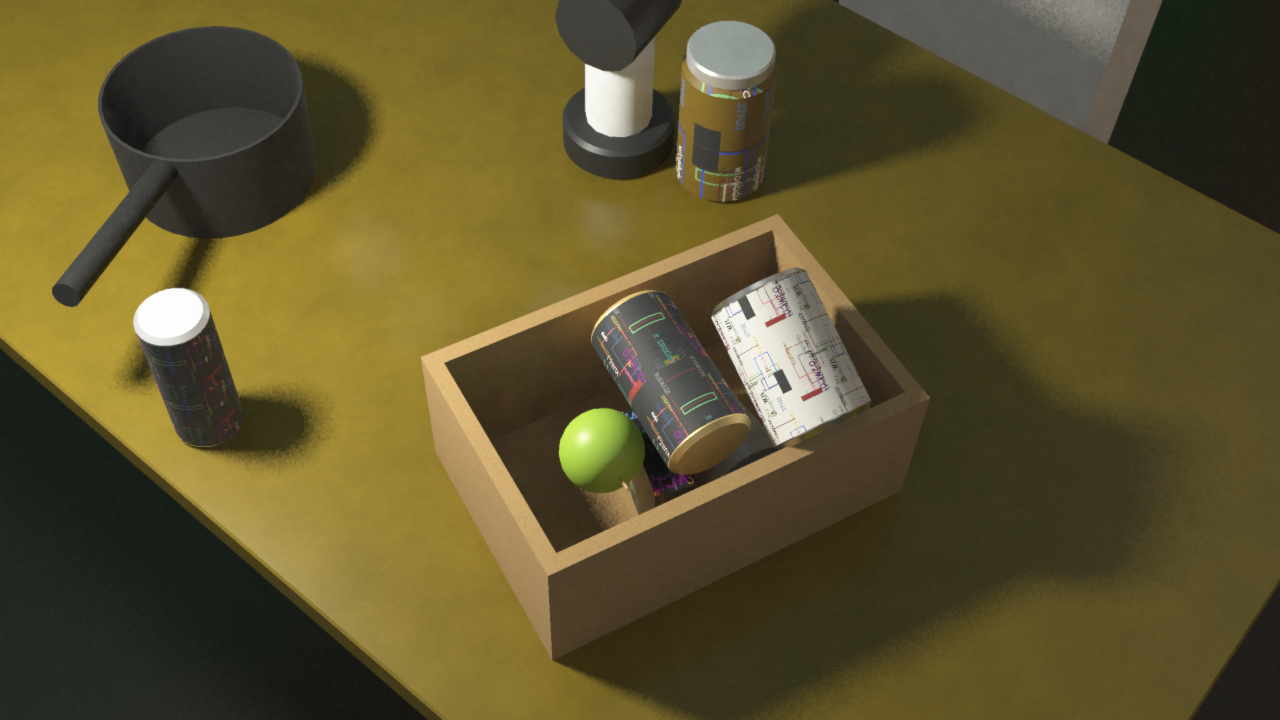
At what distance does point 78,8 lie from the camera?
143.6 centimetres

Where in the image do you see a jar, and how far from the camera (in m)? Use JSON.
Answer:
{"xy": [725, 110], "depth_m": 1.202}

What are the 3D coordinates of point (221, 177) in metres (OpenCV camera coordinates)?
(-0.346, -0.151, 1.197)

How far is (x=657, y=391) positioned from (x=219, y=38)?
57.4 cm

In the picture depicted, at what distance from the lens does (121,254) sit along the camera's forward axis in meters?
1.240

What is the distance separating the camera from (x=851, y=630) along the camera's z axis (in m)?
1.037

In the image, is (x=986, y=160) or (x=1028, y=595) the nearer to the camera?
(x=1028, y=595)

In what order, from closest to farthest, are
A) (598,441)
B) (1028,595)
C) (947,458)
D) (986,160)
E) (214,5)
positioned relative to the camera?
(598,441), (1028,595), (947,458), (986,160), (214,5)

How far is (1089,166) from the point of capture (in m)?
1.334

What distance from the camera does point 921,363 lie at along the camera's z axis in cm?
118.8

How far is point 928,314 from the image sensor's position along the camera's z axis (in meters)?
1.220

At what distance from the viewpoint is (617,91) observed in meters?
1.250

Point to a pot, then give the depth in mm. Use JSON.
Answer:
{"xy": [197, 118], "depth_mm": 1339}

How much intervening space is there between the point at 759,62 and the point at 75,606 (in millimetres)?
1397

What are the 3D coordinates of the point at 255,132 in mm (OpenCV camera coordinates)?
(-353, -209, 1329)

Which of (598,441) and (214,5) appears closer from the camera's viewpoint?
(598,441)

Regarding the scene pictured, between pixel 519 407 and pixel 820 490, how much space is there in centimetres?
24.2

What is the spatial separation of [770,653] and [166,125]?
2.432 feet

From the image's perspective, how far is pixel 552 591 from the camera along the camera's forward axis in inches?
37.06
